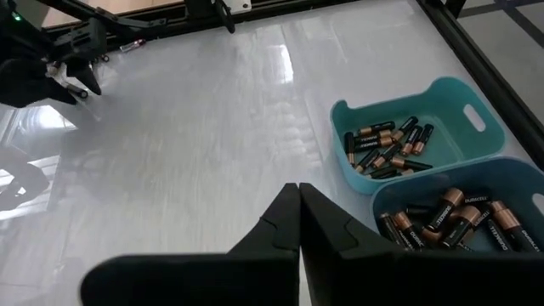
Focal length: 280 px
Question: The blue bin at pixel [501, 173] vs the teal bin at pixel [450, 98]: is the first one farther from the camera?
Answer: no

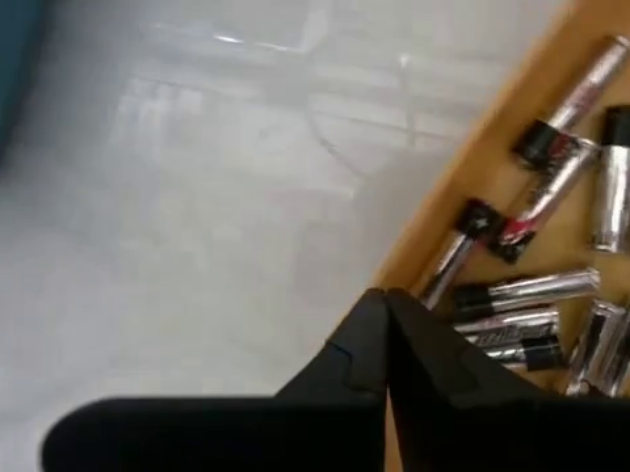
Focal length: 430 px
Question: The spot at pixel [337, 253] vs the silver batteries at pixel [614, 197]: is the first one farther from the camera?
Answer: yes

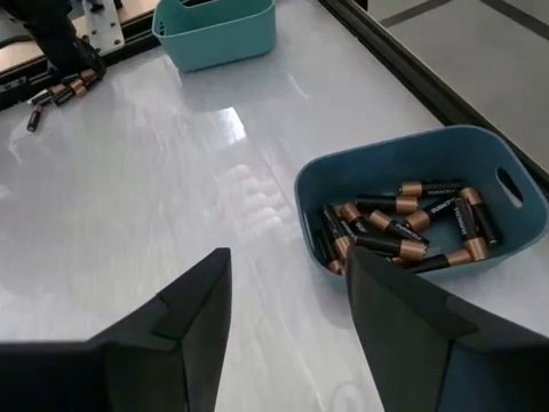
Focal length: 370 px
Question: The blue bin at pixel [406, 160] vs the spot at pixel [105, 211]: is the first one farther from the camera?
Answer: no

